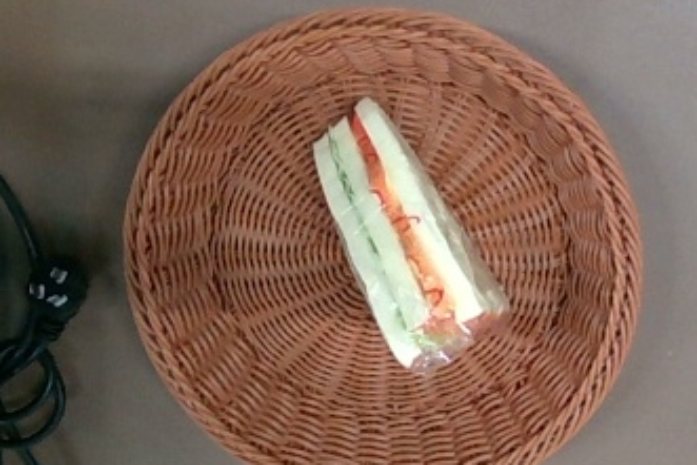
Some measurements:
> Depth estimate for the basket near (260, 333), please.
51.4 cm
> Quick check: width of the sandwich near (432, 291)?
5.6 cm
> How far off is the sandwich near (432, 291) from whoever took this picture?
38.9 cm
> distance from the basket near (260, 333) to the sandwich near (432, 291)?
17.1 cm
